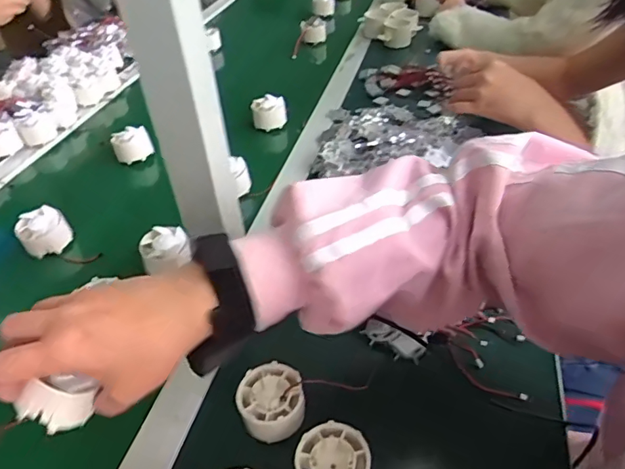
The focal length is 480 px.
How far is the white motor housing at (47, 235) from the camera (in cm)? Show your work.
Endpoints: (29, 211), (59, 254)
Actual span: about 6.3 cm
Span in the image = sqrt((59 - 29)^2 + (254 - 211)^2) = 52 px
Depth = focal length * actual span / span in the image = 480 * 6.3 / 52 = 58.2 cm
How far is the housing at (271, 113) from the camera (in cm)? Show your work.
Endpoints: (268, 93), (268, 132)
Actual span: about 6.2 cm
Span in the image = 132 - 93 = 39 px
Depth = focal length * actual span / span in the image = 480 * 6.2 / 39 = 76.3 cm
